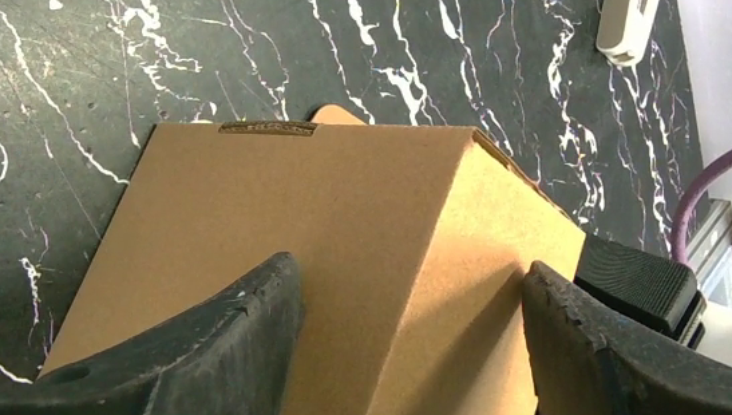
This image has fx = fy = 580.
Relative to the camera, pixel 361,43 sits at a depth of 13.2 inches.
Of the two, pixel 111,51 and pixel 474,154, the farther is pixel 111,51.
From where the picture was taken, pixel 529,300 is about 5.1 inches away.
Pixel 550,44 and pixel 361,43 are 7.4 inches apart.
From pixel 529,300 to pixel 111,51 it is 8.3 inches.
